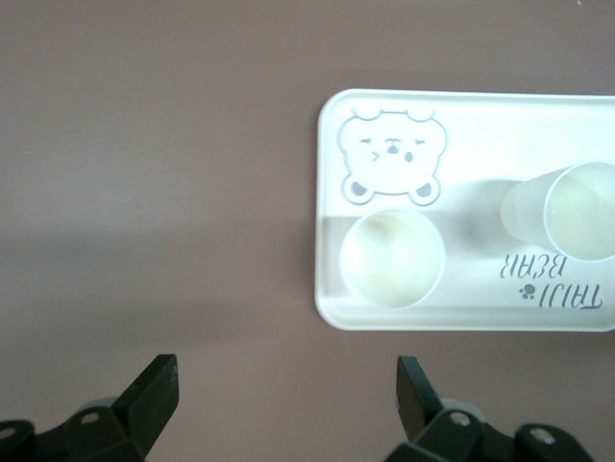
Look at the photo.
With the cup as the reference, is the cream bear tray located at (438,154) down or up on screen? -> Up
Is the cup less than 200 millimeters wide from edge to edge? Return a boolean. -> True
